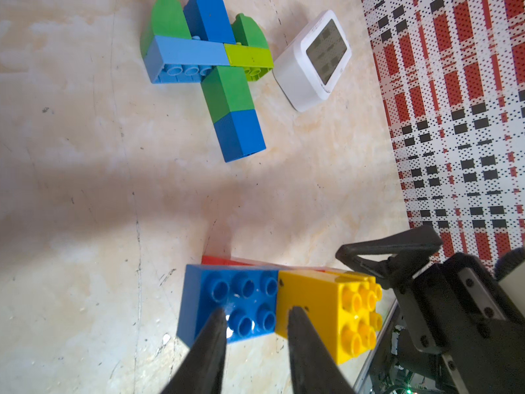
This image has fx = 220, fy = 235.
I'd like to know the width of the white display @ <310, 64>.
7.8 cm

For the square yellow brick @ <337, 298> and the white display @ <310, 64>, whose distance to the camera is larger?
The white display

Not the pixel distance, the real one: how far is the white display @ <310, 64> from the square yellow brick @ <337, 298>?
25.4 cm

